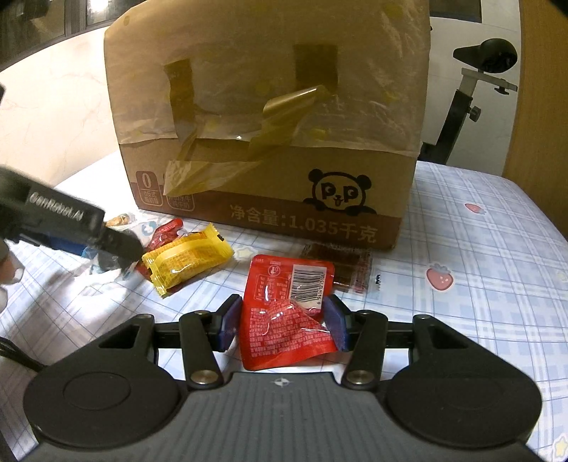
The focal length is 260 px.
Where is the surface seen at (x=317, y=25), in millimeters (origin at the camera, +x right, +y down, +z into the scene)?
(24, -136, 129)

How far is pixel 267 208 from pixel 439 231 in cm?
17.7

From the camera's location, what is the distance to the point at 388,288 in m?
0.186

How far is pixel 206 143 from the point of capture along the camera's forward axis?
0.209 metres

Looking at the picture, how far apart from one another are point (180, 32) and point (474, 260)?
323 mm

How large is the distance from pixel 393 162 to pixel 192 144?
0.165 meters

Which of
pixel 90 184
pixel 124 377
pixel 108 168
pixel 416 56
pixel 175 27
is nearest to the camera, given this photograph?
pixel 124 377

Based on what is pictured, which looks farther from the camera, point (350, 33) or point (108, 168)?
point (108, 168)

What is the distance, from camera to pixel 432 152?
33.34 inches

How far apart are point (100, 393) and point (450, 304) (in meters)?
0.210

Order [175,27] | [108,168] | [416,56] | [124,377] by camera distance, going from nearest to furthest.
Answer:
1. [124,377]
2. [416,56]
3. [175,27]
4. [108,168]

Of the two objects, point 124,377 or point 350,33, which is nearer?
point 124,377

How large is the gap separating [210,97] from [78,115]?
104.5 cm

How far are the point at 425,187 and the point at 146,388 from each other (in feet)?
1.223

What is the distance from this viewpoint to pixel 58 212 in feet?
0.393

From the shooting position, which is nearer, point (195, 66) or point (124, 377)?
point (124, 377)

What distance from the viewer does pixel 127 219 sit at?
10.65 inches

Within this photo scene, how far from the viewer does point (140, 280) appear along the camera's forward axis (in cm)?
20.3

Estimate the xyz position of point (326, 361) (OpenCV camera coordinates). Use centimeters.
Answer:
(2.4, 6.5, 12.8)

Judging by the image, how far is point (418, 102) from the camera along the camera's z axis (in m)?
0.141

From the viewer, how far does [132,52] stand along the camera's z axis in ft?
0.576

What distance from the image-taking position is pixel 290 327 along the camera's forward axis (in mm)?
130

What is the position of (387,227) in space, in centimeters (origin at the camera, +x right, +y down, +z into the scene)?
(8.8, -0.8, 20.4)
